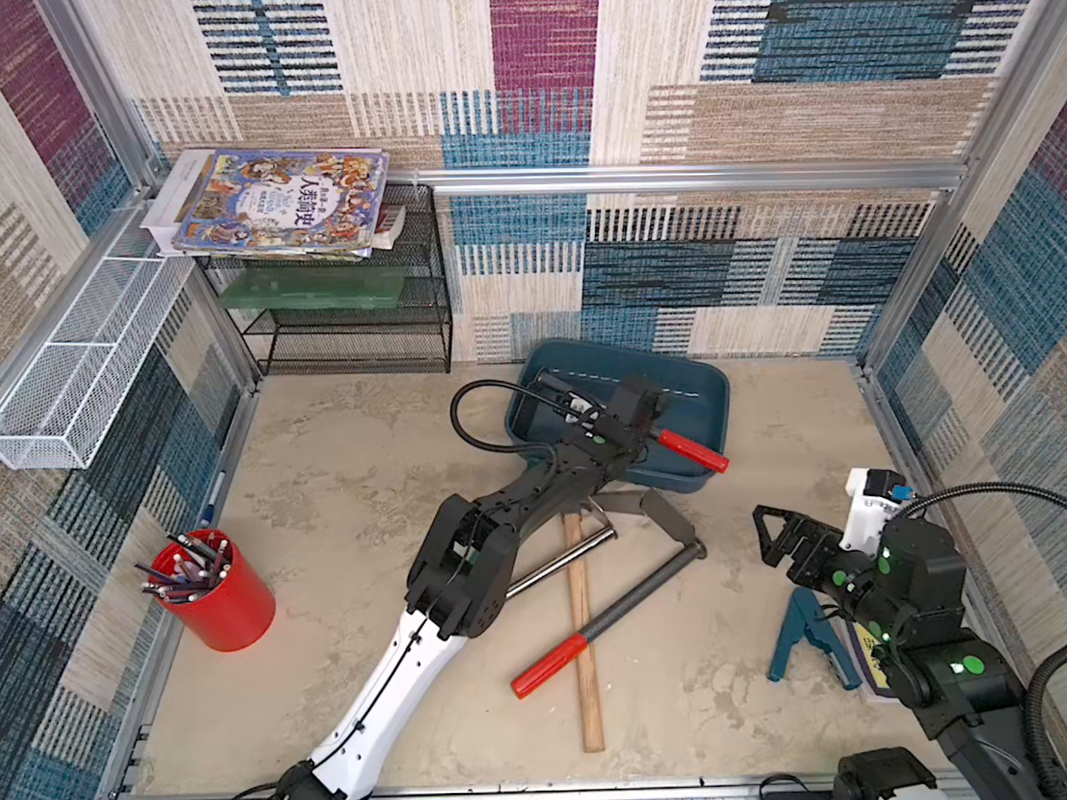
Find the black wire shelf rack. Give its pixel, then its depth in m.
(403, 339), 1.216 m
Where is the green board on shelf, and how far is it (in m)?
(257, 286), 1.012 m
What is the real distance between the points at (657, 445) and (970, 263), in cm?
54.9
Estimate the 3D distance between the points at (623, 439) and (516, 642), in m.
0.322
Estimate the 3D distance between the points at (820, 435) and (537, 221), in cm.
60.9
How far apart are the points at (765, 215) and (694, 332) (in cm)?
25.8
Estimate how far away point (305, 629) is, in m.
0.920
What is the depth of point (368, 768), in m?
0.664
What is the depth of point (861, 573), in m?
0.650
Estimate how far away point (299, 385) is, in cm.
123.1
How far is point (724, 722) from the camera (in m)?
0.835
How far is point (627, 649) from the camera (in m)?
0.891
